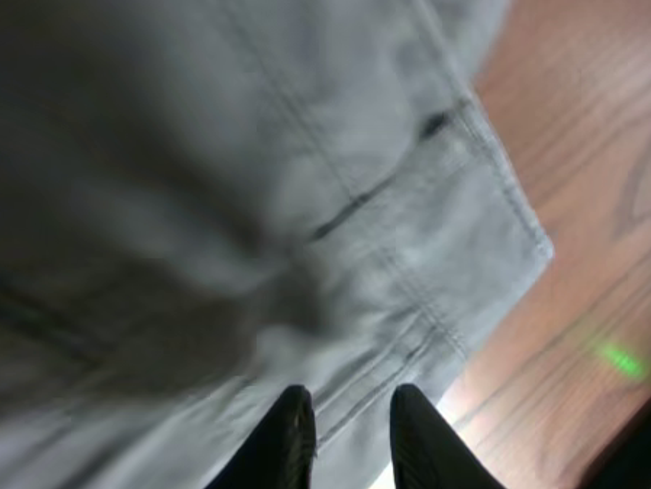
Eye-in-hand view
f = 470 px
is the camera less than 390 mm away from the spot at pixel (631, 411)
yes

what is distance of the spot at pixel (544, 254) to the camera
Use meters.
I'd say 0.192 m.

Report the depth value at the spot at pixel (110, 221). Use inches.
The camera is 4.7 in from the spot at pixel (110, 221).

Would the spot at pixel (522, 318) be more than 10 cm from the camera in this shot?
yes

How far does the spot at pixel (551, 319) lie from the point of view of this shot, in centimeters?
Depth: 21.1 cm.

